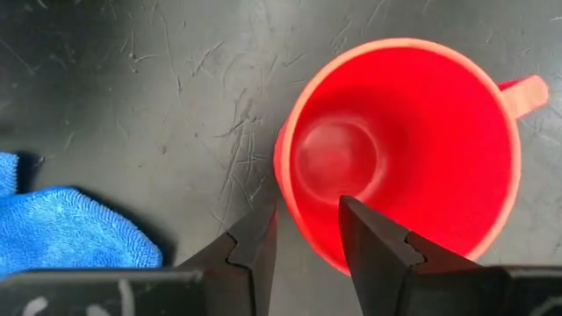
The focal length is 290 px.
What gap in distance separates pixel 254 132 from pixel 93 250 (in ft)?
0.390

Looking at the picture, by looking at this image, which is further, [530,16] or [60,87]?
[530,16]

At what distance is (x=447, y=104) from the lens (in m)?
0.117

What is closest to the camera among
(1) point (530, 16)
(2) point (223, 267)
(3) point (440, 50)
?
(2) point (223, 267)

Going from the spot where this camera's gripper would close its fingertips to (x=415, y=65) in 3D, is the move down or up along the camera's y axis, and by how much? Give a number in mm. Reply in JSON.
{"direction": "up", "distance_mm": 55}

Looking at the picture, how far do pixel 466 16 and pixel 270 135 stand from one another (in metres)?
0.160

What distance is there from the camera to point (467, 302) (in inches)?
1.69

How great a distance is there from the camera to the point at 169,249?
0.180m

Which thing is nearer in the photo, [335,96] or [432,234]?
[432,234]

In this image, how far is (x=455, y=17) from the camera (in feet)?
0.637

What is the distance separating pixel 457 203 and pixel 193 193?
14.5 cm

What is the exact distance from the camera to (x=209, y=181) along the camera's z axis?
0.182 meters

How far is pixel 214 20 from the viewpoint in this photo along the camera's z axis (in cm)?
18.0

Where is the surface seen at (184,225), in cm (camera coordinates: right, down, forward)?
(-6.3, 4.1, 18.1)

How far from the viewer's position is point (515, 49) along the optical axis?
0.198 meters

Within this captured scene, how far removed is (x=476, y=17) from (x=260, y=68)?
0.155 m

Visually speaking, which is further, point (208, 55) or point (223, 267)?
point (208, 55)

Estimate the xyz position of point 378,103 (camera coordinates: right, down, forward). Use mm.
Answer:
(48, -29, 145)

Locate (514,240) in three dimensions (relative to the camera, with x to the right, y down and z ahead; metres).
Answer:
(0.165, 0.057, 0.201)

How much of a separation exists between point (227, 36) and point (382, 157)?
0.122 metres

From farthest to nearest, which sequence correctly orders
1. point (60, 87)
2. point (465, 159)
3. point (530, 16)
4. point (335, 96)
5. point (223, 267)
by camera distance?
point (530, 16)
point (60, 87)
point (335, 96)
point (465, 159)
point (223, 267)

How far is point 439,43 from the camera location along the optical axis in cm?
19.3

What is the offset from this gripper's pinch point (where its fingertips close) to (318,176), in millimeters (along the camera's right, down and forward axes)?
(11, -9, 64)

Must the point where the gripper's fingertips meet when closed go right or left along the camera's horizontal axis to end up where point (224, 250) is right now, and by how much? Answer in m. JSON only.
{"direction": "left", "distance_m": 0.023}

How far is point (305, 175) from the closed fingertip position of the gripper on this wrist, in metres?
0.064

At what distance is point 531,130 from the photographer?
20.0cm

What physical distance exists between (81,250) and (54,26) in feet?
0.449
